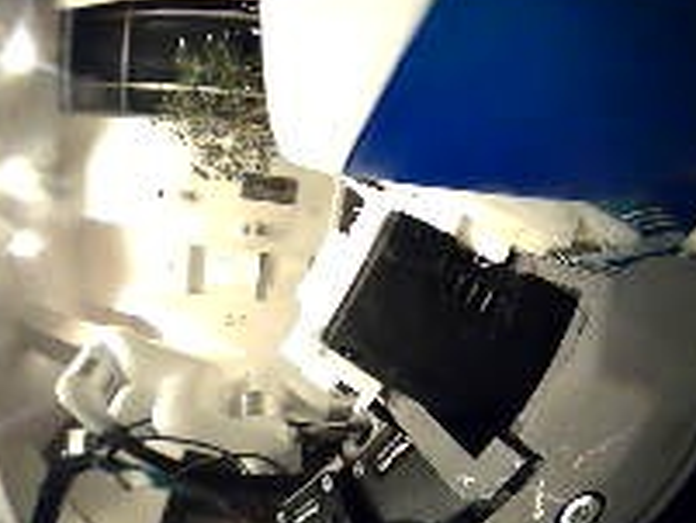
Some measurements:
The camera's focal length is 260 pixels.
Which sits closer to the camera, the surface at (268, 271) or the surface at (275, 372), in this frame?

The surface at (275, 372)

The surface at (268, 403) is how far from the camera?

Approx. 1.4 feet

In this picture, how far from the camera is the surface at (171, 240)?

Approx. 9.8 feet

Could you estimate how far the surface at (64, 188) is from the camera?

Approx. 7.1 feet

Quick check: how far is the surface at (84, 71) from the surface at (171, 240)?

Approx. 8.6 feet

